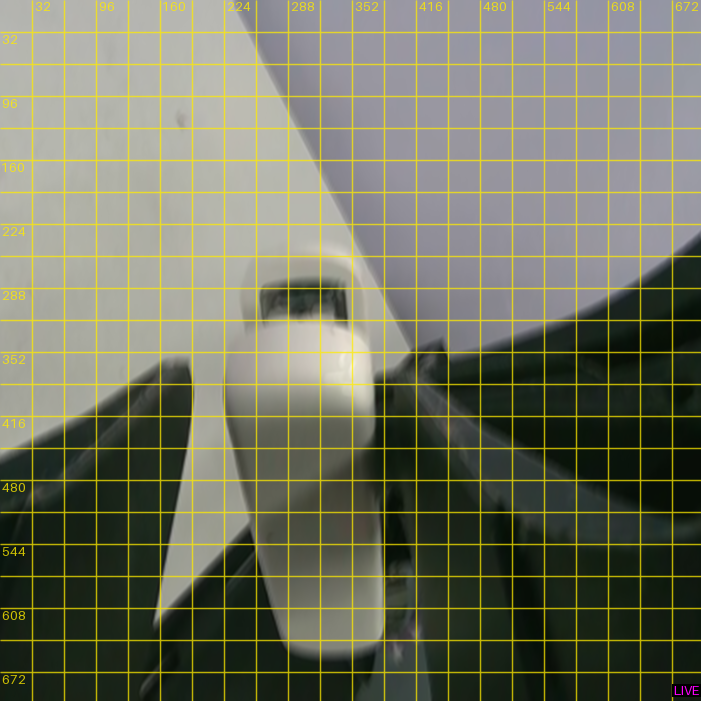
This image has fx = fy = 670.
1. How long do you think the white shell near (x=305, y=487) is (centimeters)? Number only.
9.7
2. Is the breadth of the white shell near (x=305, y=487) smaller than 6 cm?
Yes.
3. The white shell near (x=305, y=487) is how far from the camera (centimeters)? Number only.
12.9
